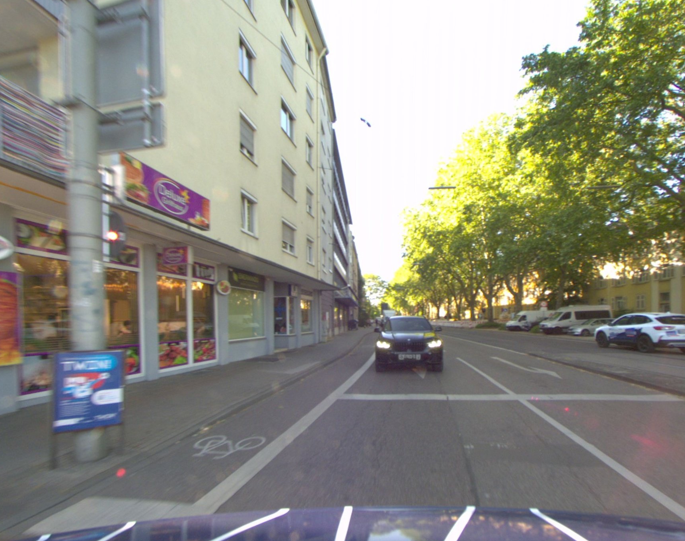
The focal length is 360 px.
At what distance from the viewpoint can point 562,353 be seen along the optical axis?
632 inches

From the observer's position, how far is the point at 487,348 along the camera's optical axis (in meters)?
19.9

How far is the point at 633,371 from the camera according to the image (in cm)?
1067

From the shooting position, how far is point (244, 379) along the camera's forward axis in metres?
9.31

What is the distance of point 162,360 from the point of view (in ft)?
28.3

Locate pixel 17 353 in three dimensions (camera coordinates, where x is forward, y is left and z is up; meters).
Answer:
(5.55, 5.04, -1.29)

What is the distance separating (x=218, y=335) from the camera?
10.9m

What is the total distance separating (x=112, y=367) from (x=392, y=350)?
7.64m

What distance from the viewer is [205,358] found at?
1029 centimetres

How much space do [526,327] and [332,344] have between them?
27292 millimetres

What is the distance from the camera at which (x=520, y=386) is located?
885 cm

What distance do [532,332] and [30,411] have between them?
40.1m

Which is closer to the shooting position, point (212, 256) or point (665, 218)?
point (212, 256)

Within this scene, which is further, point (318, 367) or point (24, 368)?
point (318, 367)

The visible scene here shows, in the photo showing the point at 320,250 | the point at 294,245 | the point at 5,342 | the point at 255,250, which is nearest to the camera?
the point at 5,342

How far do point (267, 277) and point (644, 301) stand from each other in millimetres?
44168

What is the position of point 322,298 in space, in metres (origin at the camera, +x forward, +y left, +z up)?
(22.09, 1.26, -1.79)

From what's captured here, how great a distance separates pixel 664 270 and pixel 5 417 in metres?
49.7

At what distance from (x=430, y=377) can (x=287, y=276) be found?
6.50 metres

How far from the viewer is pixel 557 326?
31.6 m

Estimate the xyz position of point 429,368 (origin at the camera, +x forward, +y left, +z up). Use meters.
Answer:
(9.95, -2.46, -2.79)

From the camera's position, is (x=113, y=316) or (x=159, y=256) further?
(x=113, y=316)

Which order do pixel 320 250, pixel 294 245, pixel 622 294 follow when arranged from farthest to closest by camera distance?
pixel 622 294 → pixel 320 250 → pixel 294 245
